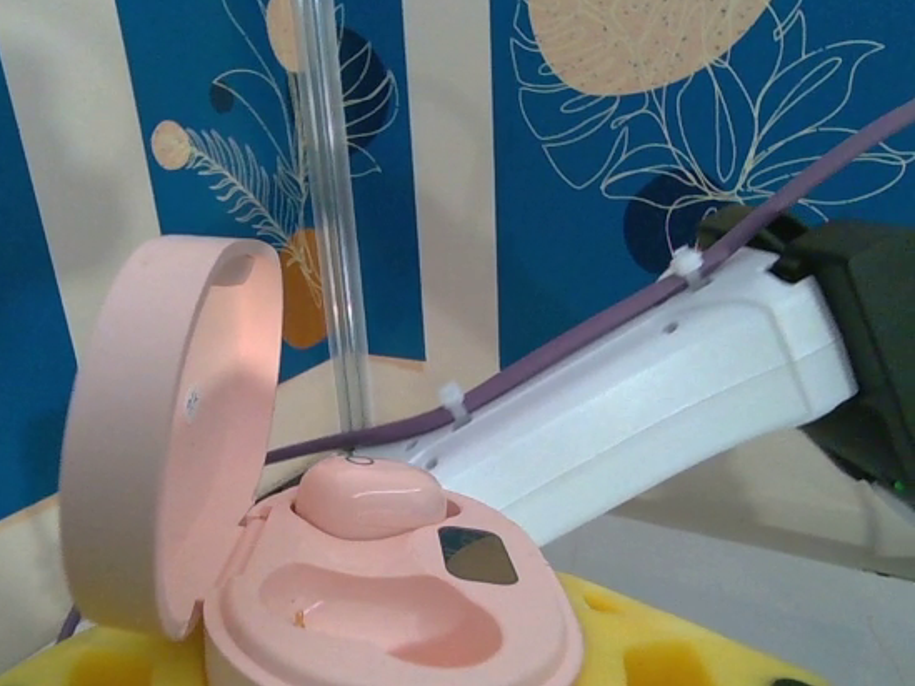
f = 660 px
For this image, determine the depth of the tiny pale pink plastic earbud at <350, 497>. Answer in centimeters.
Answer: about 8.4 cm
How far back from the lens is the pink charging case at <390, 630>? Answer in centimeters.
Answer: about 6.6 cm
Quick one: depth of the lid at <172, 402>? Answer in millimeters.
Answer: about 51 mm
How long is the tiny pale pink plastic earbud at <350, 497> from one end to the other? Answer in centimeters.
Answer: about 2.0 cm
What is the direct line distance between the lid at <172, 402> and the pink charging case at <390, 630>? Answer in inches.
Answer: about 1.3 in
